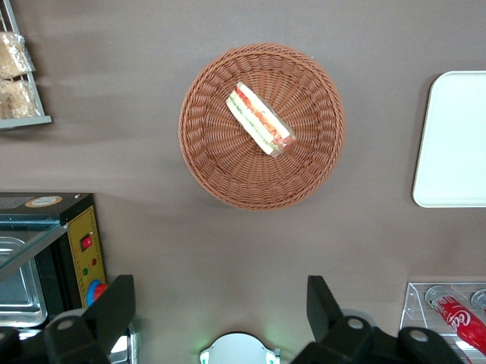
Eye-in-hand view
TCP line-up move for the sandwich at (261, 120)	right: 0.039 m / up: 0.104 m
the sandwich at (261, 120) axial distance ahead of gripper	0.325 m
